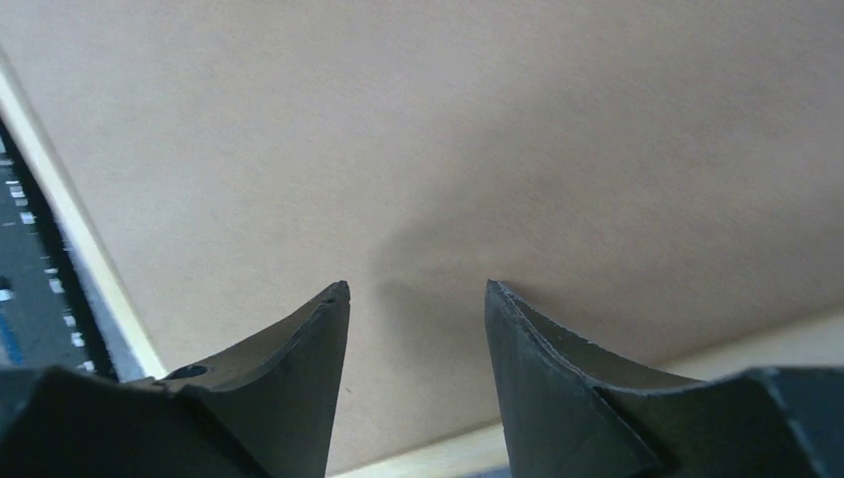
State the lateral offset of the wooden strip located at (19, 119) with respect to the gripper tips.

21 cm left.

